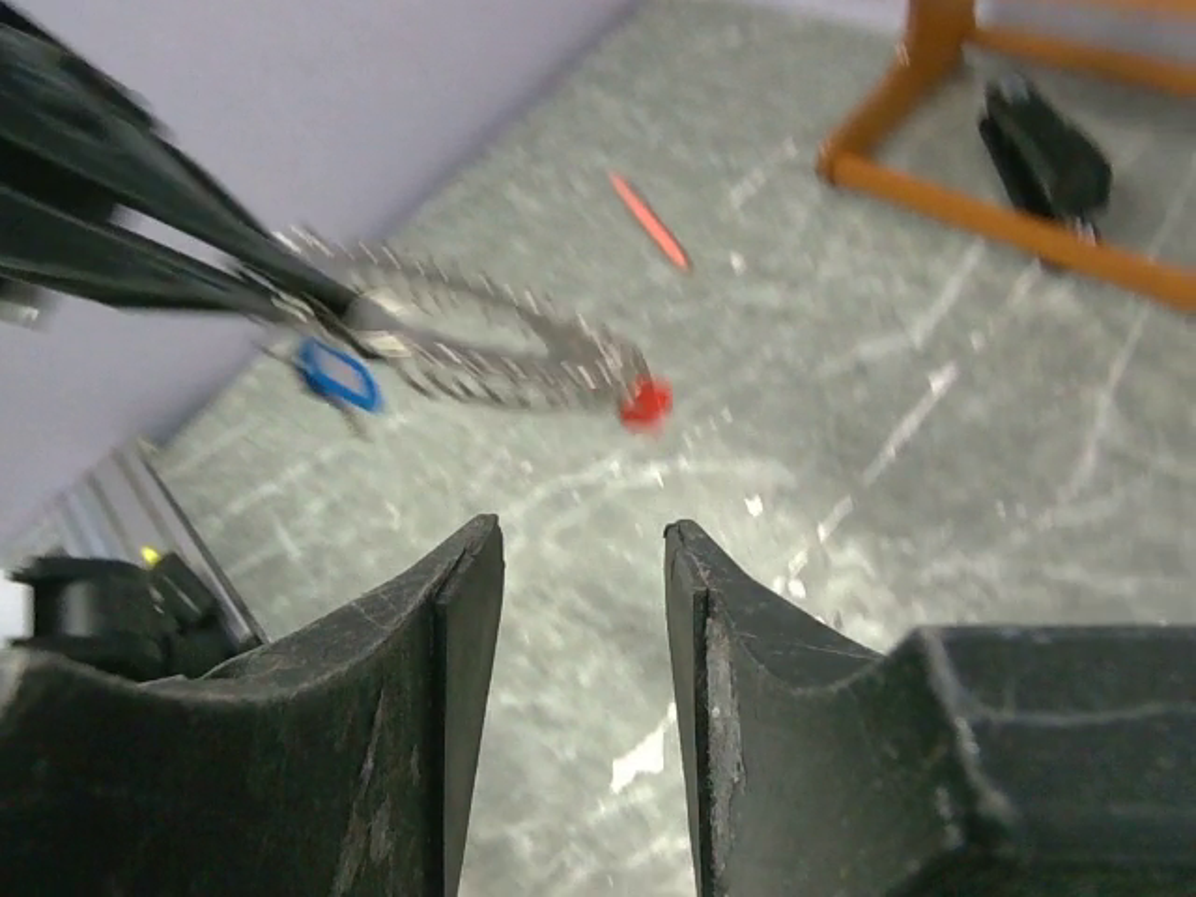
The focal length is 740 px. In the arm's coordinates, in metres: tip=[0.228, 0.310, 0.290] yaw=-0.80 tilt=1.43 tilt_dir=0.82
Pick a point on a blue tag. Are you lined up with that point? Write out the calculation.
Blue tag: at (339, 378)
Spot straight below the gripper: (779, 743)
Gap right in the image ~ -0.108 m
Gap up in the image ~ 0.087 m
Image right, in the arm's axes = (cos(yaw), sin(yaw)) = (cos(-0.80), sin(-0.80)) = (0.697, -0.717)
Image up, in the arm's axes = (-sin(yaw), cos(yaw)) = (0.717, 0.697)
Move = gap right * image right + gap up * image up = -0.108 * (0.697, -0.717) + 0.087 * (0.717, 0.697) = (-0.013, 0.138) m
New position = tip + move = (0.228, 0.310) + (-0.013, 0.138) = (0.215, 0.448) m
Distance to move = sqrt((-0.013)**2 + 0.138**2) = 0.139 m
Lined up (within 0.02 m)? 0.139 >= 0.02, so no
